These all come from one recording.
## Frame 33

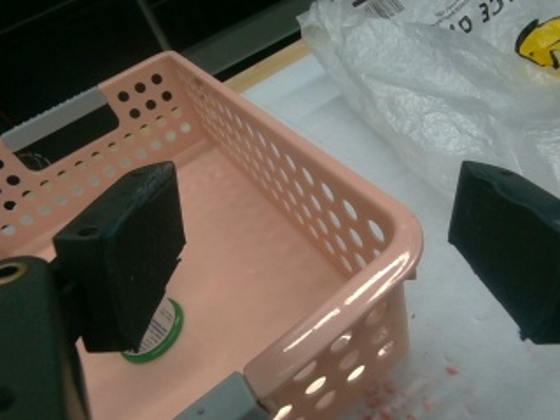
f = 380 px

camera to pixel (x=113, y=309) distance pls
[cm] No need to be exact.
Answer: 8
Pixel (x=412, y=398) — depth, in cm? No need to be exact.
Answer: 15
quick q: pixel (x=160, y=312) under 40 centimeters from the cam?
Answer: yes
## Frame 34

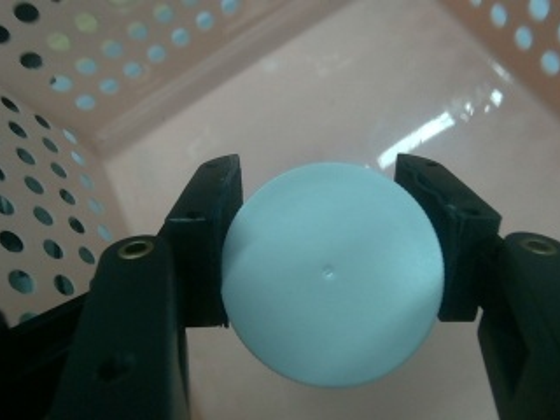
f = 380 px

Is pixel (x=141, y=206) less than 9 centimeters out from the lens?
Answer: no
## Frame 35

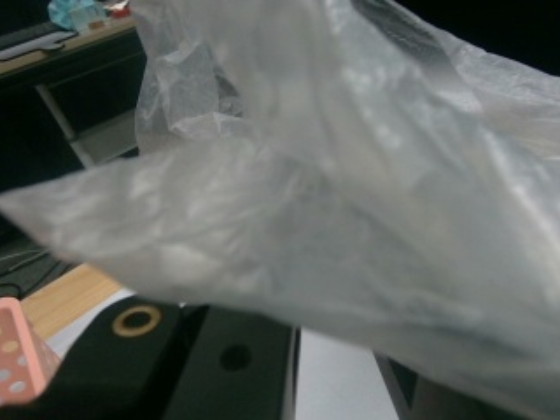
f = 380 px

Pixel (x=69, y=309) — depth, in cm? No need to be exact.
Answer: 35
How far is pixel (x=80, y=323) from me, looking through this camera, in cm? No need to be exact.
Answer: 33
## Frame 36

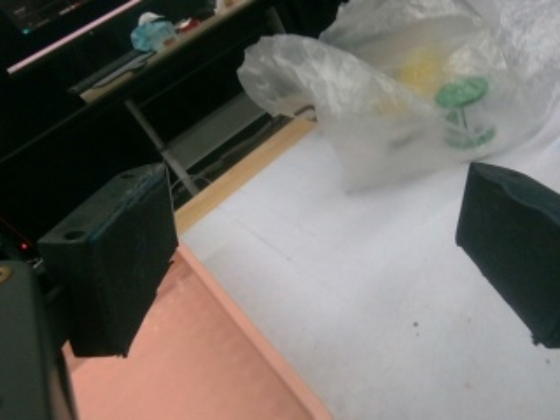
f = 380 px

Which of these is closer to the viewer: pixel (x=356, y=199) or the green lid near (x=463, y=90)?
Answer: green lid near (x=463, y=90)
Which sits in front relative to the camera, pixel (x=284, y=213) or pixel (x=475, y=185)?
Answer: pixel (x=475, y=185)
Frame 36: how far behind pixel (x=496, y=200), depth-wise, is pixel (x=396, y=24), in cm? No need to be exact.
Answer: 29
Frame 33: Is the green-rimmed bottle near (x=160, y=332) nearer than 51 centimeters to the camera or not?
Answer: yes
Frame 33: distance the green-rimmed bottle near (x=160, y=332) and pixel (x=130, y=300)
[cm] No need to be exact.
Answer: 14
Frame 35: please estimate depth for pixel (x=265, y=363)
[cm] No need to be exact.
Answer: 5
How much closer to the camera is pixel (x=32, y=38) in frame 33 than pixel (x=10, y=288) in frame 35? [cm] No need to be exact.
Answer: 58
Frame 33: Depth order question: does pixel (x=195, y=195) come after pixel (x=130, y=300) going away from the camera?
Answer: yes
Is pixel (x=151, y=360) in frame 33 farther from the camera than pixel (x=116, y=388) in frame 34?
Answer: yes
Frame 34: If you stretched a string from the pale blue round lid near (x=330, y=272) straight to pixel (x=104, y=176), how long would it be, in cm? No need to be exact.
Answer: 16
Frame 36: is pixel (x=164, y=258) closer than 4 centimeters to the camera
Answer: no
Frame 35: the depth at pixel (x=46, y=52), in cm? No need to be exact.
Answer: 94
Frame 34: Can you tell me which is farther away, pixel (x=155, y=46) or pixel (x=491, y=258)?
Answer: pixel (x=155, y=46)
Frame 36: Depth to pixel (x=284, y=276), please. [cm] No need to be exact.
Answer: 30
